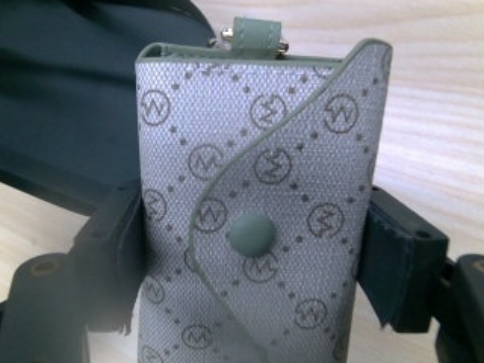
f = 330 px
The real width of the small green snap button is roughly 11 millimeters.
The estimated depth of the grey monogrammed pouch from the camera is 73 millimeters.
